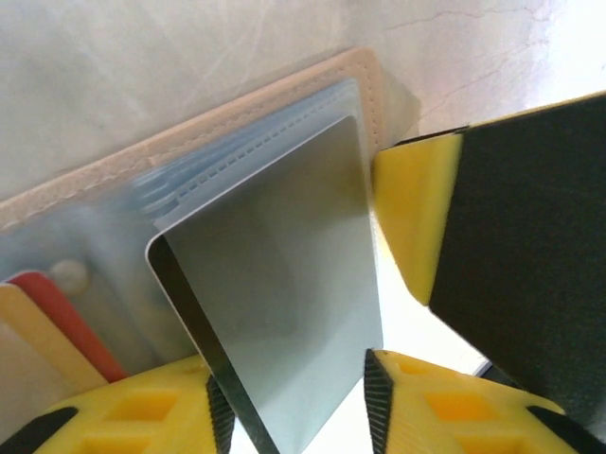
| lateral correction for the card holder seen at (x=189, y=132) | Left |
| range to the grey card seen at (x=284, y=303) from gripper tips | 1.8 centimetres |
